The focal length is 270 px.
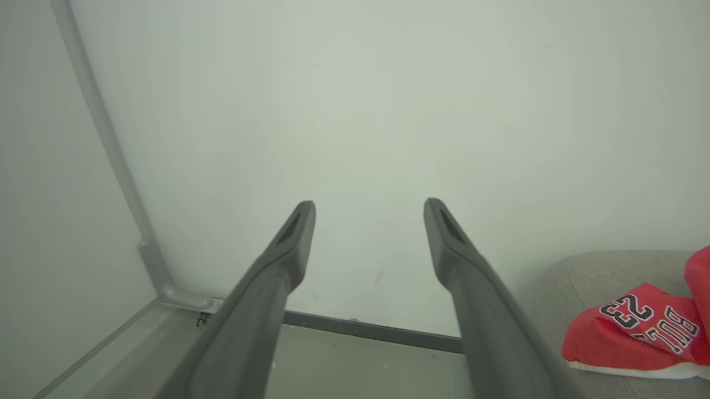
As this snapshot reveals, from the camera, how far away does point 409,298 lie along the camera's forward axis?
0.589m

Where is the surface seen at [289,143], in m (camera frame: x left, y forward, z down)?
(0.121, 0.507, -0.101)

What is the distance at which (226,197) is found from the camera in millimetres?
603

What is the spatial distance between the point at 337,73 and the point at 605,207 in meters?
0.458

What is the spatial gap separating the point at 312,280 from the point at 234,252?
207 millimetres

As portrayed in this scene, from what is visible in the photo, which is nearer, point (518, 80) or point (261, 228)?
point (518, 80)

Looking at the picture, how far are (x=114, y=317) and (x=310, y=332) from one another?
465 millimetres

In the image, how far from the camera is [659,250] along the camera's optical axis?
15.05 inches

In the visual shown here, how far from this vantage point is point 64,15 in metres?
0.495

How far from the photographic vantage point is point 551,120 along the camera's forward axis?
377 millimetres

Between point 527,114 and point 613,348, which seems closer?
point 613,348

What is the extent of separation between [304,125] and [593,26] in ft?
1.387

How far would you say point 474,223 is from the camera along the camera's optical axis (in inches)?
18.66

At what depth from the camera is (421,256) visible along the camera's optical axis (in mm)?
534

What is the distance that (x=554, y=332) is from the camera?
0.330 m

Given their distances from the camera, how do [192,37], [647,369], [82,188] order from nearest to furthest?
[647,369]
[192,37]
[82,188]

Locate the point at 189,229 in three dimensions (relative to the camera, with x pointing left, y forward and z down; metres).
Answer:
(0.413, 0.677, 0.077)

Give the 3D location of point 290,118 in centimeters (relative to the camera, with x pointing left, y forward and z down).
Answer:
(11.4, 48.5, -14.2)

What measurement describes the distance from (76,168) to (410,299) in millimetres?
755

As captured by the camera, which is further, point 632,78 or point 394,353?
point 394,353

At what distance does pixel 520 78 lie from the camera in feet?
1.204

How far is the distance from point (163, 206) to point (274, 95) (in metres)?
0.434

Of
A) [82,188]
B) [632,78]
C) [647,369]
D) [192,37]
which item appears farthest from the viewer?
[82,188]
